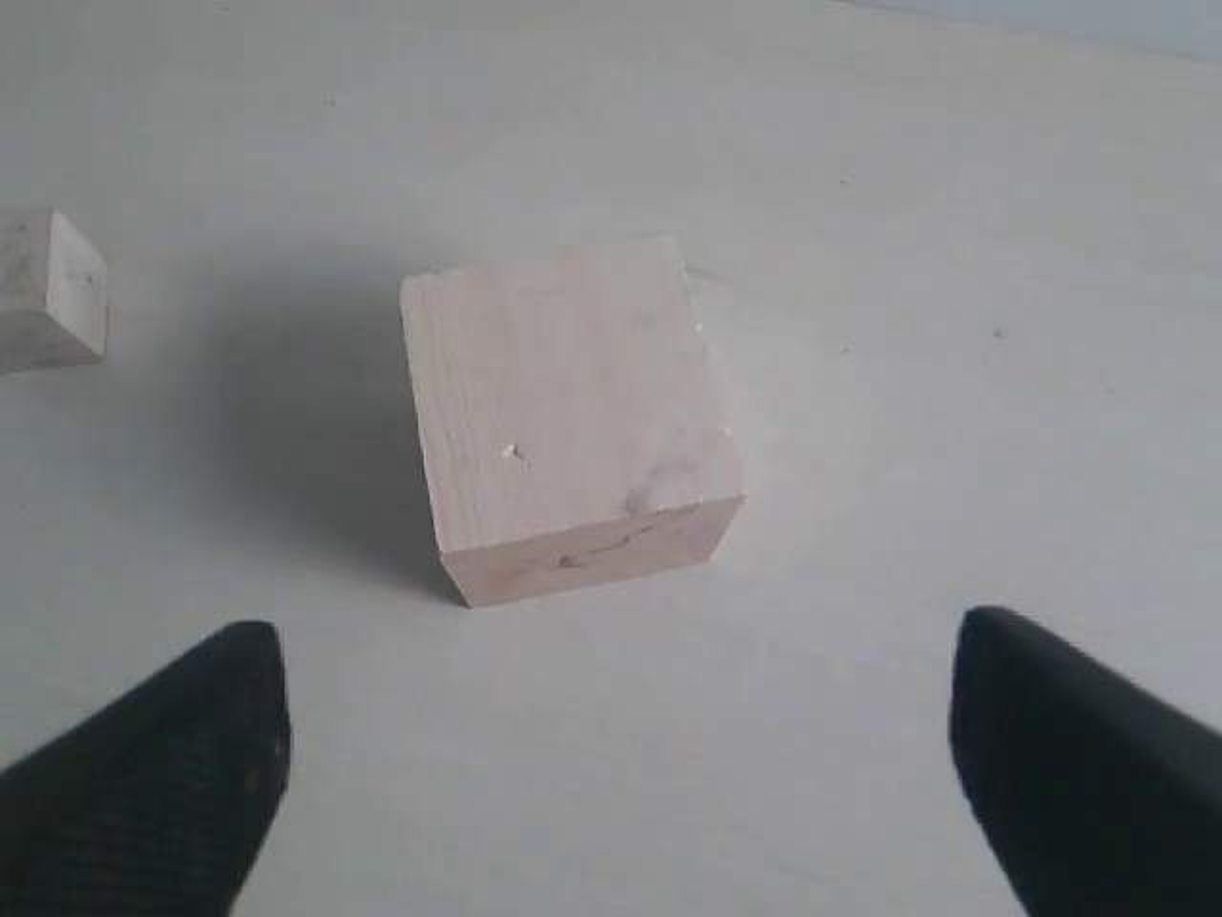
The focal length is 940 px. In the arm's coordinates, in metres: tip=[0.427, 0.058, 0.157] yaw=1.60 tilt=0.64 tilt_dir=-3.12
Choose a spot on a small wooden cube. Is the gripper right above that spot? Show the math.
Small wooden cube: at (583, 467)
Spot straight below the gripper: (595, 695)
Gap right in the picture ≈ -0.005 m
Gap up in the picture ≈ 0.055 m
Picture right, in the arm's axes = (cos(yaw), sin(yaw)) = (cos(1.60), sin(1.60)) = (-0.029, 1.000)
Picture up, in the arm's axes = (-sin(yaw), cos(yaw)) = (-1.000, -0.029)
Move = gap right × picture right + gap up × picture up = -0.005 × (-0.029, 1.000) + 0.055 × (-1.000, -0.029) = (-0.055, -0.007) m
Goal = tip + move = (0.427, 0.058) + (-0.055, -0.007) = (0.372, 0.051) m
Distance to move = √((-0.055)² + (-0.007)²) = 0.055 m
Lined up (within 0.02 m)? 0.055 ≥ 0.02, so no
